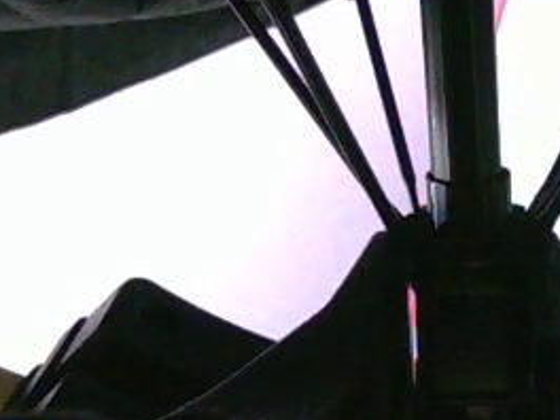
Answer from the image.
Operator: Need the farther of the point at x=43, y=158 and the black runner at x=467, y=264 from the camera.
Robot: the point at x=43, y=158
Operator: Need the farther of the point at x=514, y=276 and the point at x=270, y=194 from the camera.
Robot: the point at x=270, y=194
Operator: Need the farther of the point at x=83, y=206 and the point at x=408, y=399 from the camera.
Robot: the point at x=83, y=206
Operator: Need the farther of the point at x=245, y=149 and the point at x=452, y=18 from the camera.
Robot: the point at x=245, y=149
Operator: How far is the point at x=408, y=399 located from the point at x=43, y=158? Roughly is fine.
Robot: 0.67 m
